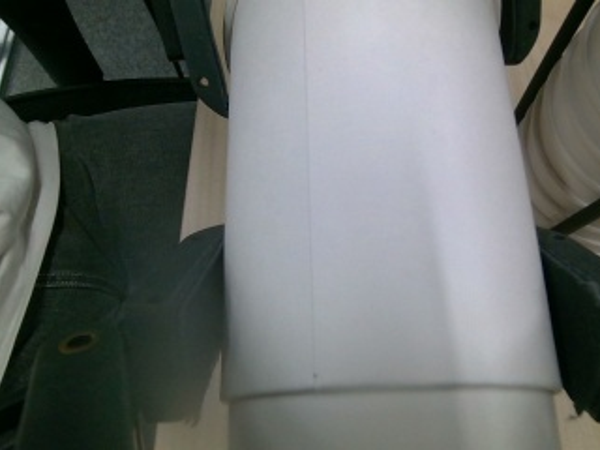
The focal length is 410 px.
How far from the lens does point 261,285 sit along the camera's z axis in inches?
2.81

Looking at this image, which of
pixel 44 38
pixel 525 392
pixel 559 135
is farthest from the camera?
pixel 44 38

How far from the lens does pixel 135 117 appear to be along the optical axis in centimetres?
37.5

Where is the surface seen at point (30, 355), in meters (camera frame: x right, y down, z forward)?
(-0.188, 0.092, 0.301)

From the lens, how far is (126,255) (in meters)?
0.357

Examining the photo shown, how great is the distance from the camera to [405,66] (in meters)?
0.073

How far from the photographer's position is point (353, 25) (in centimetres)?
7.5

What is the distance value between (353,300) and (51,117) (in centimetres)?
53.5

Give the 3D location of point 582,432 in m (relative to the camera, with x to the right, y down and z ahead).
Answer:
(0.142, 0.104, 0.192)

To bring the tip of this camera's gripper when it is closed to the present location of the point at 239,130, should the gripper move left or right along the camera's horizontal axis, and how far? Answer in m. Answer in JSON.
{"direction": "left", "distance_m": 0.031}

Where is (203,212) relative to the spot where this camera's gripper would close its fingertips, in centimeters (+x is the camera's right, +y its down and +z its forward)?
(-7.6, -1.4, 14.1)

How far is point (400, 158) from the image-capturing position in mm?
70

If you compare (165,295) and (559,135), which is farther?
(559,135)

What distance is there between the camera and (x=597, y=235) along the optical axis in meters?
0.170

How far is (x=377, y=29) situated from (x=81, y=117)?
380 millimetres

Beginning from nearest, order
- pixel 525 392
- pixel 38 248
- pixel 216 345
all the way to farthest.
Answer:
pixel 525 392 → pixel 216 345 → pixel 38 248

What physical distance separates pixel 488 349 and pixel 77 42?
0.552 meters

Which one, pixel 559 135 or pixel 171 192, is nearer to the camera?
pixel 559 135

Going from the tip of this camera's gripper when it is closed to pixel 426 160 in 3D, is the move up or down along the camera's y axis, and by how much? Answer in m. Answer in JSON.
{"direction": "up", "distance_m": 0.018}

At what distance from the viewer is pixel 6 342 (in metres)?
0.289

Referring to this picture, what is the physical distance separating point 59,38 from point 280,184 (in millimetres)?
501

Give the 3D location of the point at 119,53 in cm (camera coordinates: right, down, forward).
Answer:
(-49.2, -47.0, 115.6)

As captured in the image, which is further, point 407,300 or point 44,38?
point 44,38

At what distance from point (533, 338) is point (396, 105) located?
0.046 meters

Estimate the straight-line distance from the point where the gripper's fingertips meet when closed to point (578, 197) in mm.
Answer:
109

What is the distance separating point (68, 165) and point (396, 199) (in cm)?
35.0

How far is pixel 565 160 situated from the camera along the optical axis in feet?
0.506
